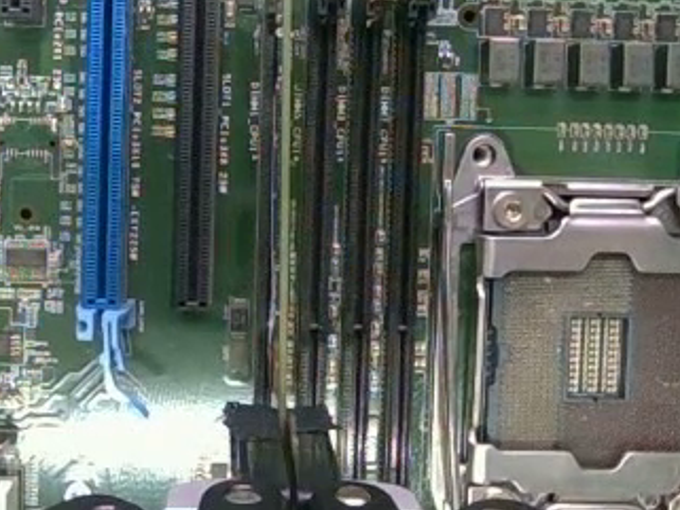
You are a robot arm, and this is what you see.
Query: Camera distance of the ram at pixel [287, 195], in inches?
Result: The ram at pixel [287, 195] sits about 7.6 in away.
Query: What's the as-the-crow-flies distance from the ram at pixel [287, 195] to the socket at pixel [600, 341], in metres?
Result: That's roughly 0.082 m.
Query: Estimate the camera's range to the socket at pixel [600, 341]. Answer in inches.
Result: Estimated at 8.1 in.
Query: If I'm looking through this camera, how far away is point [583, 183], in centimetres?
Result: Estimated at 20.2 cm.
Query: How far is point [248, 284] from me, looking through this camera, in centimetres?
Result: It's about 19.8 cm away.
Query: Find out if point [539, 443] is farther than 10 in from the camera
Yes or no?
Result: No.
